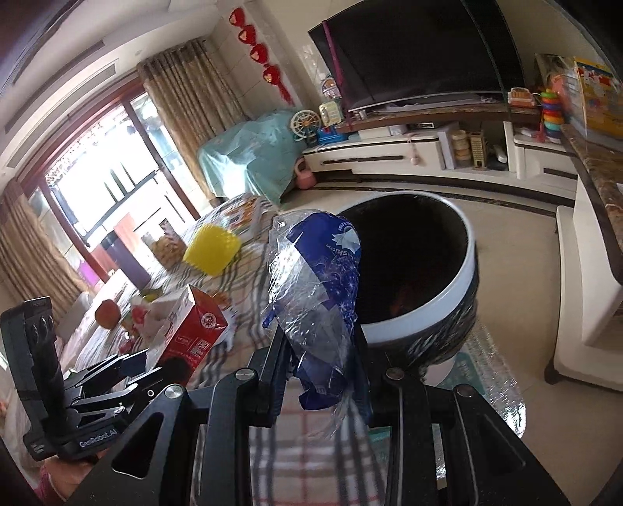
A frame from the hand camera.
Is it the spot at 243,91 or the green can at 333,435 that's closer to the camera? not in frame
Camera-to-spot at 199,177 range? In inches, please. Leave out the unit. 88.4
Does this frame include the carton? yes
